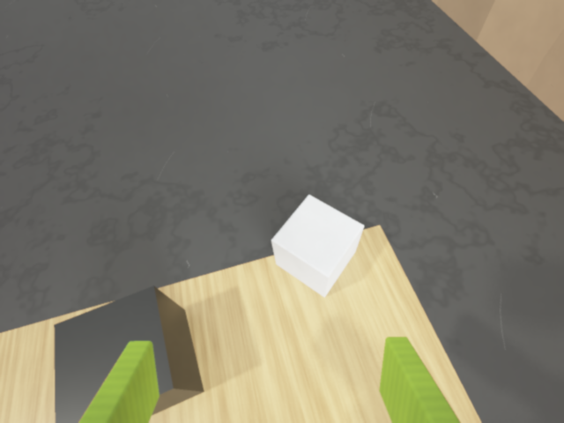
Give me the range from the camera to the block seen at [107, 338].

I'd say 14 cm.

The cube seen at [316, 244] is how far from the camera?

Somewhere near 17 cm.

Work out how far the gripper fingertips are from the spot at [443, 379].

It's 12 cm.

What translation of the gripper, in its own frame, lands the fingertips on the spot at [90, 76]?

Estimate: 19 cm to the left, 12 cm up and 28 cm forward.

